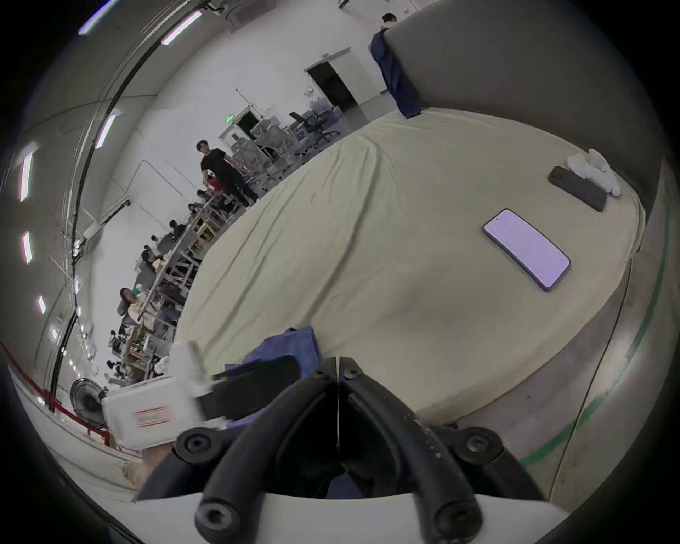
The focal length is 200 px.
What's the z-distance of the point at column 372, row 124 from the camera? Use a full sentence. Seen from the camera, the point at column 372, row 124 lies at a depth of 104.9 cm.
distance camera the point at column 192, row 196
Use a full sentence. From where the picture was taken, the point at column 192, row 196 is about 594.1 cm away.
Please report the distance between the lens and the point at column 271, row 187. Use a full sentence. As far as I can tell, the point at column 271, row 187 is 370.7 cm from the camera.
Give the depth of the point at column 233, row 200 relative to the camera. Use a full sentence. The z-distance from the camera to the point at column 233, row 200 is 443.3 cm.
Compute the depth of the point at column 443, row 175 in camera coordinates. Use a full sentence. Measured from the camera, the point at column 443, row 175 is 43.3 cm away.
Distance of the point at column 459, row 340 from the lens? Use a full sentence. In camera coordinates, the point at column 459, row 340 has a depth of 23.9 cm.
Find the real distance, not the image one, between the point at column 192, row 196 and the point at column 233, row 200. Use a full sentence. The Euclidean distance from the point at column 192, row 196 to the point at column 233, row 200 measures 345.8 cm.
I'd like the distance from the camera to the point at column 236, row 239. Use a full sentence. Looking through the camera, the point at column 236, row 239 is about 108.4 cm away.
